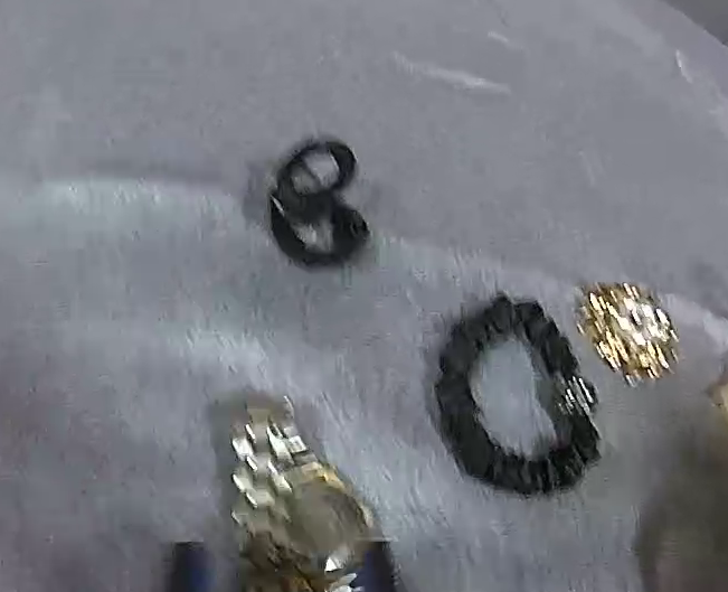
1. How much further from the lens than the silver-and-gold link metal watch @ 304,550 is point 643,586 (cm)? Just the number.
2.6
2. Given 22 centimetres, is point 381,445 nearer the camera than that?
yes
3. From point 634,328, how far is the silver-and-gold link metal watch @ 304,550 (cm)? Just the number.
13.6
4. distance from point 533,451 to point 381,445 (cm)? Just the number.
4.4
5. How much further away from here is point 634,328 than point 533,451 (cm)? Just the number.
3.7
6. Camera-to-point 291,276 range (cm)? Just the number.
19.1
